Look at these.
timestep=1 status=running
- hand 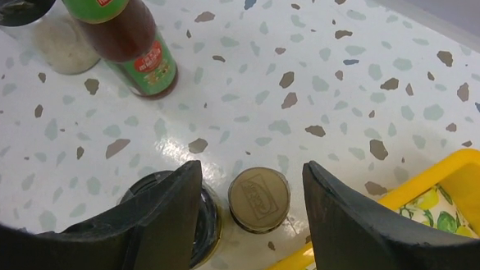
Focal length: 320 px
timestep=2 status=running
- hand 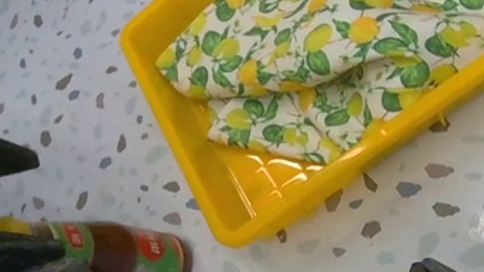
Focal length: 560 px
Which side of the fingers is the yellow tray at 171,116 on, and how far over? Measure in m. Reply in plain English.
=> The side offset from the fingertips to the yellow tray at 171,116 works out to 0.068 meters to the left.
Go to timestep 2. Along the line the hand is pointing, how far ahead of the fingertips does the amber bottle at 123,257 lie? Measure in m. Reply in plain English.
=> The approach-axis offset between the TCP and the amber bottle at 123,257 is 0.149 meters.
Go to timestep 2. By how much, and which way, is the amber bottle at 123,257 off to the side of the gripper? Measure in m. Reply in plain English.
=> Compared with the fingertips, the amber bottle at 123,257 sits off to the side by 0.096 meters to the left.
